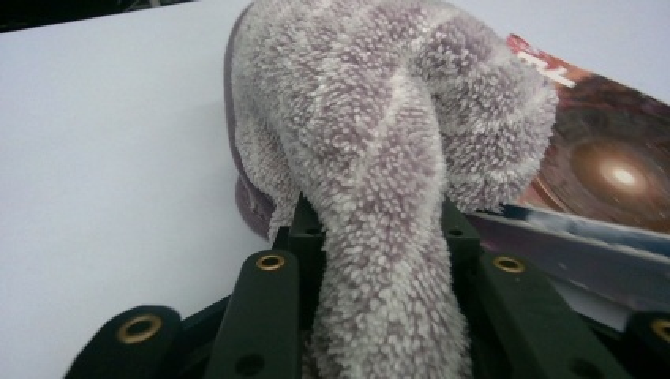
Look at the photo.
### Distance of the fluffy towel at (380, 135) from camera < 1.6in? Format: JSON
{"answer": false}

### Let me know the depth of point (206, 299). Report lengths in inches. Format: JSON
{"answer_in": 4.9}

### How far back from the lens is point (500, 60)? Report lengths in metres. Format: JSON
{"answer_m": 0.083}

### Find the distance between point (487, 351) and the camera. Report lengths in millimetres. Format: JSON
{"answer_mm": 63}

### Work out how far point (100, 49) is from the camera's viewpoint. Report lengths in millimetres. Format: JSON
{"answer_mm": 226}

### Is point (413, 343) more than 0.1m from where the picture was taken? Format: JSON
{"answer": false}

